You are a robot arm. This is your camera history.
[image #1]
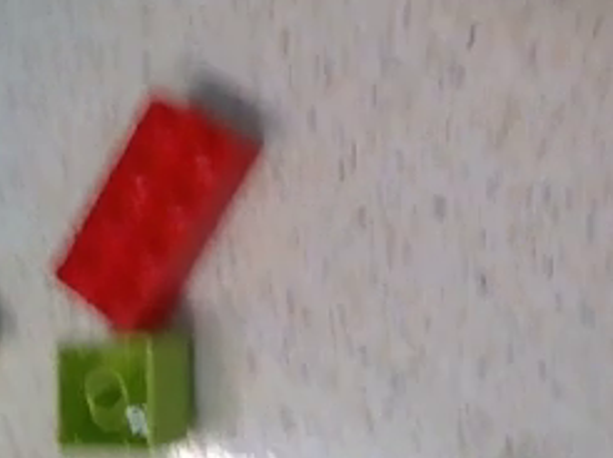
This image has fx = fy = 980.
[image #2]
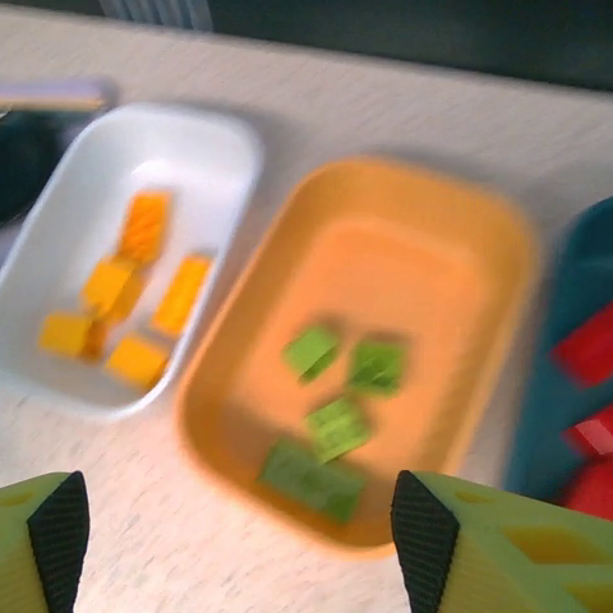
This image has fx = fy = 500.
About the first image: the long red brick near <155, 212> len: 65 mm
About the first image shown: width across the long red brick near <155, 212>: 33 mm
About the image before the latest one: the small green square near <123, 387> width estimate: 37 mm
